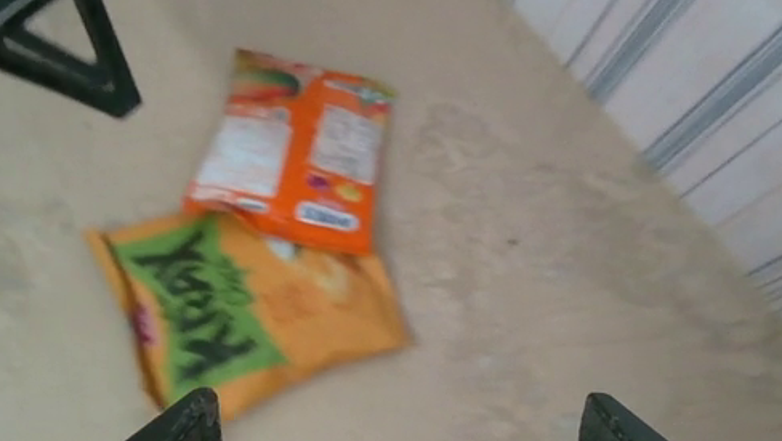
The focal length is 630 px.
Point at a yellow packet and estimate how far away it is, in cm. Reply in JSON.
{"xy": [237, 311], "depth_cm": 40.1}
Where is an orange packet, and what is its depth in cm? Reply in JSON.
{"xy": [292, 162], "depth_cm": 46.2}
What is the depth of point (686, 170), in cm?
55.2
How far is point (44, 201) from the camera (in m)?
0.45
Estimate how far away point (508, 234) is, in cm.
51.6
